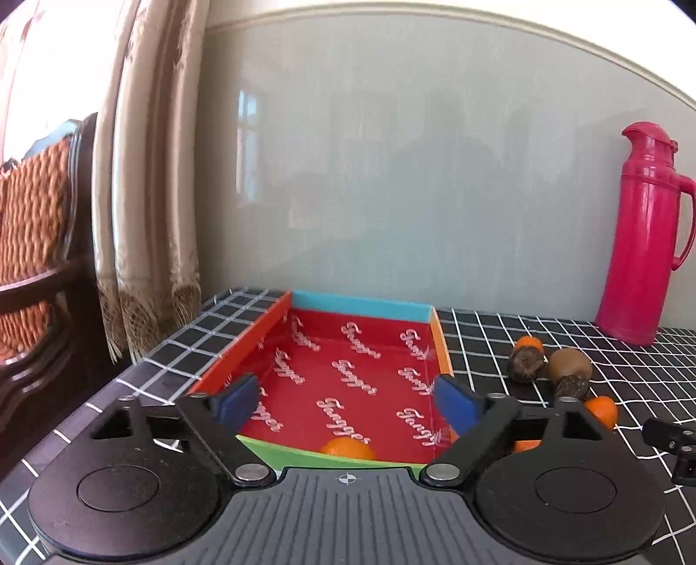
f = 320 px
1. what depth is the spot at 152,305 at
0.504 m from the camera.
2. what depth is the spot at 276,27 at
0.437 m from the camera.
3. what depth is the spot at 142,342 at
0.493 m from the camera.
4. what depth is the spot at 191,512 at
0.044 m from the camera.
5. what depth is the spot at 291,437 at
0.227 m from the camera.
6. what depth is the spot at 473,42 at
0.395 m from the camera.
